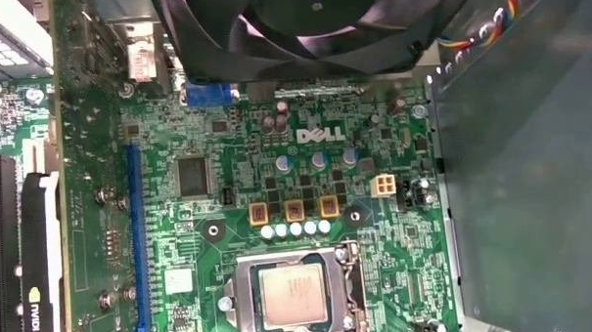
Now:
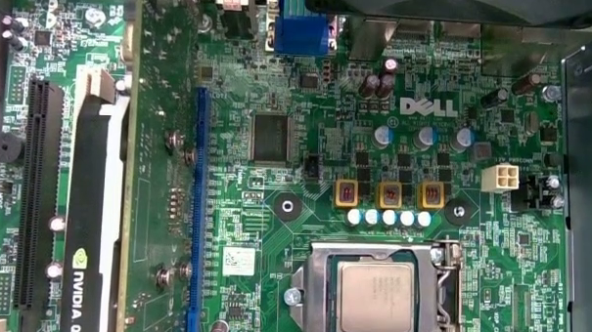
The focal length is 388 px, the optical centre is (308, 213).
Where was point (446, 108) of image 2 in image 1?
[335, 134]
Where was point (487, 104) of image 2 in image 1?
[368, 127]
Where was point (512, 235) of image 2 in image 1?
[401, 230]
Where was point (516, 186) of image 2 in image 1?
[394, 191]
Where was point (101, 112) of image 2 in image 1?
[40, 184]
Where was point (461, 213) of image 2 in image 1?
[357, 217]
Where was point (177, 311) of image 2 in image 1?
[125, 327]
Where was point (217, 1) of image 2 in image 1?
[131, 76]
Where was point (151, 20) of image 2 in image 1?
[69, 112]
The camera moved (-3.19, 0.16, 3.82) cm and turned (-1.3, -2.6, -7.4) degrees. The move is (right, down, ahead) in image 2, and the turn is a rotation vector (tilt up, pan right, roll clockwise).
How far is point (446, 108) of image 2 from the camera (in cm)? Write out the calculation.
In image 1: (335, 134)
Lens distortion: small
Corrected for the turn = (335, 134) rotated by (1.3, 2.6, 7.4) degrees = (364, 130)
Parallax in x = 364 - 446 = -82 px
Pixels from centre = 364 - 308 = 56 px
Depth = (focal length * move right - pixels from centre * move ahead) / parallax = (388 * (-3.19) - 56 * 3.82) / (-82) = (-1237.72 - 213.92) / (-82) = -1451.64 / (-82) = 17.7 cm
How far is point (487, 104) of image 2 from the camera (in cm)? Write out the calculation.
In image 1: (368, 127)
Lens distortion: small
Corrected for the turn = (368, 127) rotated by (1.3, 2.6, 7.4) degrees = (398, 127)
Parallax in x = 398 - 487 = -89 px
Pixels from centre = 398 - 308 = 90 px
Depth = (focal length * move right - pixels from centre * move ahead) / parallax = (388 * (-3.19) - 90 * 3.82) / (-89) = (-1237.72 - 343.8) / (-89) = -1581.52 / (-89) = 17.8 cm
